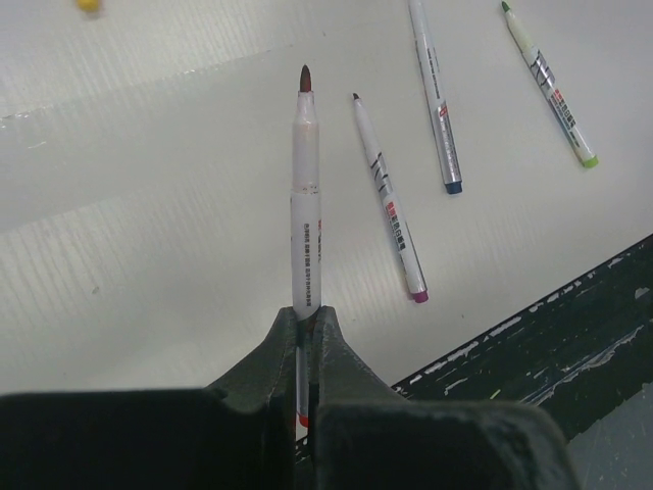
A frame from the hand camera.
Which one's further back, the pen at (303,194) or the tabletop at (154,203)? It would be the tabletop.
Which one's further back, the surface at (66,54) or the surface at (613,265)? It would be the surface at (613,265).
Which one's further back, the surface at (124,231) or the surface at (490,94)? It would be the surface at (490,94).
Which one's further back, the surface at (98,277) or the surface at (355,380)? It would be the surface at (98,277).
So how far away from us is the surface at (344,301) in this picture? The surface at (344,301) sits about 238 mm away.
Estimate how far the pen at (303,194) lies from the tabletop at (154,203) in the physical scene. Estimated: 112 mm.
